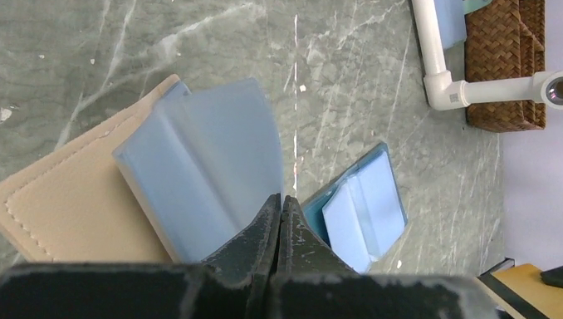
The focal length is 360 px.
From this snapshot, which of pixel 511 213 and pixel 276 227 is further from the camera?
pixel 511 213

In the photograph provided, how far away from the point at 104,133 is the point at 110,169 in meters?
0.020

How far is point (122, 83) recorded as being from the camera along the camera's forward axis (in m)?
0.211

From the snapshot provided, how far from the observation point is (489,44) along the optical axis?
538 mm

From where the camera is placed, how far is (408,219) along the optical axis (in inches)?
17.05

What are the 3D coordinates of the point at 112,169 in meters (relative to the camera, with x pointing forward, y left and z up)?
(0.201, 0.092, -0.005)

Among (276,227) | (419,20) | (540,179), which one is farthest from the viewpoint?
(540,179)

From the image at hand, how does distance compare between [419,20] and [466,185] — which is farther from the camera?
[466,185]

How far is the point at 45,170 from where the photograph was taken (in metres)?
0.183

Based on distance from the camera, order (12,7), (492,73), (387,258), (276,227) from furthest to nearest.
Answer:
(492,73), (387,258), (12,7), (276,227)

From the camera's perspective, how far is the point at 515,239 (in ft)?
2.426

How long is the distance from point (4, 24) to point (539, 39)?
2.596ft

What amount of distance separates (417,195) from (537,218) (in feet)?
1.470

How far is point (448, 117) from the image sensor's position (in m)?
0.520

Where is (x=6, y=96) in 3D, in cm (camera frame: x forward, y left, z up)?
(17.5, 13.0, 3.0)

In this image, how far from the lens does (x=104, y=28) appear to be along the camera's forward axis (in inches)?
8.05

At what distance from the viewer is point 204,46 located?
24.7cm

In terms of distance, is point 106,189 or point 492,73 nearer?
point 106,189

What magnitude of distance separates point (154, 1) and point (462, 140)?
0.500 m

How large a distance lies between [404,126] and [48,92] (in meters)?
0.362

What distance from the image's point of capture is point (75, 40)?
0.639ft

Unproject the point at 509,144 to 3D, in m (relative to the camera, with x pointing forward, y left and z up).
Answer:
(0.723, -0.478, 0.032)

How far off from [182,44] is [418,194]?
0.345m
